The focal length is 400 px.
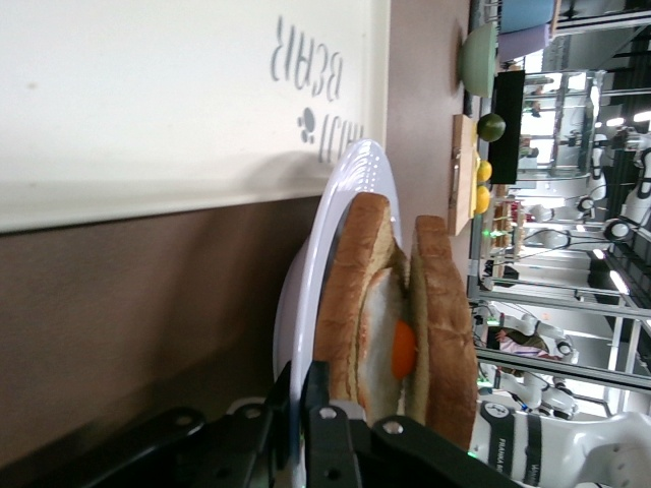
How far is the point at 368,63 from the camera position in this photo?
0.293 metres

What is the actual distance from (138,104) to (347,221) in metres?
0.106

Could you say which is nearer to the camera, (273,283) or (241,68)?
(241,68)

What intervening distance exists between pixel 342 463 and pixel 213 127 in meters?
0.121

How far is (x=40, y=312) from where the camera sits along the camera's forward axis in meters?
0.099

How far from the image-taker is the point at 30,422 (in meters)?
0.099

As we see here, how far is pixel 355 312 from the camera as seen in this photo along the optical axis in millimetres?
177

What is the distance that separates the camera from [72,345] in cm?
10.7

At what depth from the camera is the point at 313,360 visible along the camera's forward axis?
0.165 meters

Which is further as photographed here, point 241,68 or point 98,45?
point 241,68

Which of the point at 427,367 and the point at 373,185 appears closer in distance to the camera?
the point at 427,367

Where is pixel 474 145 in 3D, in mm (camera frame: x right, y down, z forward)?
(345, -243, 930)

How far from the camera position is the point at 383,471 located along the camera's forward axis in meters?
0.108

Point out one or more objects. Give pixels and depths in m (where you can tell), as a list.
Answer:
- fried egg (401, 347): 0.204 m
- pale round plate (336, 203)

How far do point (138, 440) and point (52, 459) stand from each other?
2.5cm

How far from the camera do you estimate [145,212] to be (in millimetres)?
120

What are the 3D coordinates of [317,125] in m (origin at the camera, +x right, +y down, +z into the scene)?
(-0.006, -0.071, 0.228)

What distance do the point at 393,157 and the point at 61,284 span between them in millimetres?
323
